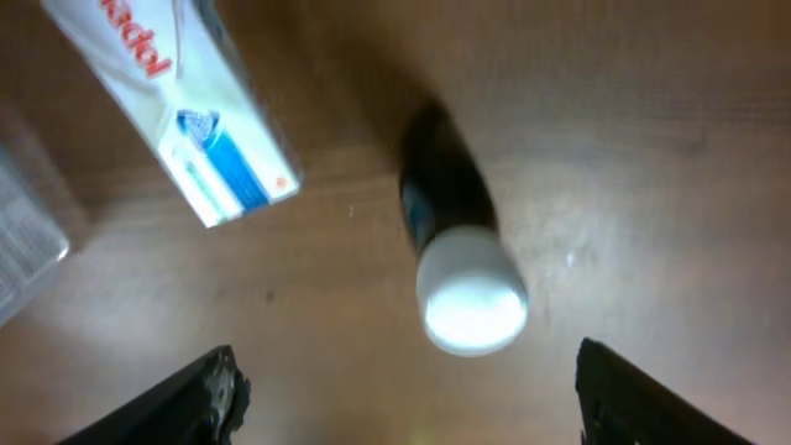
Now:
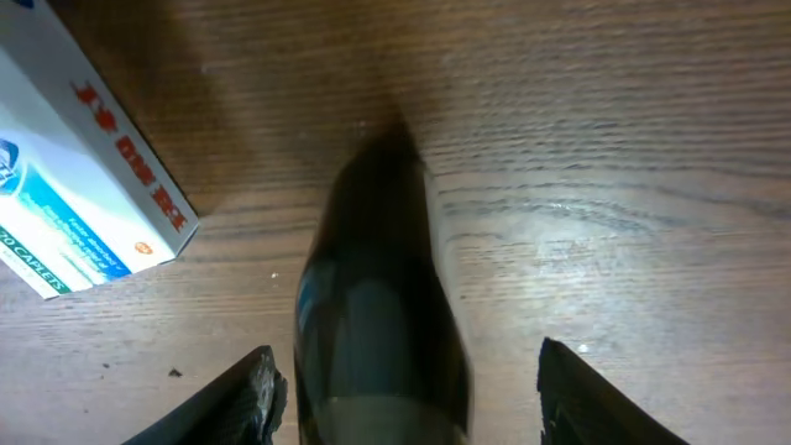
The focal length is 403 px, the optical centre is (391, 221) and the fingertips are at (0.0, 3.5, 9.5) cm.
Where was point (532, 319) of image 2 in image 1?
[533, 237]
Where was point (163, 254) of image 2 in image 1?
[292, 187]
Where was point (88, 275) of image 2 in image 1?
[242, 203]
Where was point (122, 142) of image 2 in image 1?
[268, 114]
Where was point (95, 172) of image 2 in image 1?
[260, 131]
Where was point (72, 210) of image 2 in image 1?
[243, 157]
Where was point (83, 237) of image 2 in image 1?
[245, 176]
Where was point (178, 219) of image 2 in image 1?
[296, 167]
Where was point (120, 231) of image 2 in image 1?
[268, 172]
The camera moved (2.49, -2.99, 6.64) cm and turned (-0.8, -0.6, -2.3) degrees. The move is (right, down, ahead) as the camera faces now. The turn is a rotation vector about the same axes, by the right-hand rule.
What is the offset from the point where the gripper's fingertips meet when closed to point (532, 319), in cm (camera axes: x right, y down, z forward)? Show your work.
Match in image 1: (533, 237)
Lens distortion: small
With the camera's turn undone = (533, 237) rotated by (0.8, 0.6, 2.3) degrees = (537, 237)
Disparity in y = 237 - 319 = -82 px
Pixels from centre = 237 - 221 = 16 px
Depth = (focal length * move down - pixels from centre * move ahead) / disparity = (403 * (-2.99) - 16 * 6.64) / (-82) = (-1204.97 - 106.24) / (-82) = -1311.21 / (-82) = 16.0 cm
Right of the camera = (x - centre x) * depth / focal length = (532 - 391) * 16.0 / 403 = 5.6 cm
Down from the camera = (y - centre y) * depth / focal length = (319 - 221) * 16.0 / 403 = 3.9 cm
Offset = (right, down, depth) - fingertips = (5.6, 3.9, 16.0) - (0.0, 3.5, 9.5) = (5.6, 0.4, 6.5) cm
Between the fingers? no
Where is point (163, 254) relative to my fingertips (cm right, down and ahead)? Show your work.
Match in image 1: (292, 187)
Lens distortion: small
With the camera's turn undone = (292, 187) rotated by (0.8, 0.6, 2.3) degrees = (298, 178)
Disparity in x = 298 - 163 = 135 px
Pixels from centre = 298 - 391 = -93 px
Depth = (focal length * move right - pixels from centre * move ahead) / disparity = (403 * 2.49 - (-93) * 6.64) / 135 = (1003.47 - (-617.52)) / 135 = 1620.99 / 135 = 12.0 cm
Right of the camera = (x - centre x) * depth / focal length = (163 - 391) * 12.0 / 403 = -6.8 cm
Down from the camera = (y - centre y) * depth / focal length = (254 - 221) * 12.0 / 403 = 1.0 cm
Offset = (right, down, depth) - fingertips = (-6.8, 1.0, 12.0) - (0.0, 3.5, 9.5) = (-6.8, -2.5, 2.5) cm
Between the fingers? no
